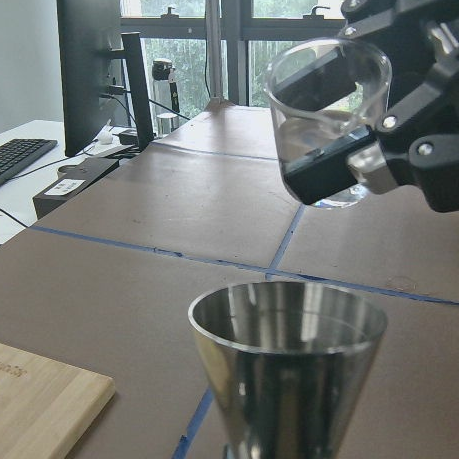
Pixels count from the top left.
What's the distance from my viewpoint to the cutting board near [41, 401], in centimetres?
Roughly 41.5 cm.

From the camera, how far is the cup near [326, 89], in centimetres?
The depth is 19.4 cm.

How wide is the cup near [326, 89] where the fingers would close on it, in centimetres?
Around 5.0 cm, I'd say.

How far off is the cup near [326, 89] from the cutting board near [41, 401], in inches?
Around 14.8 in, point to point.

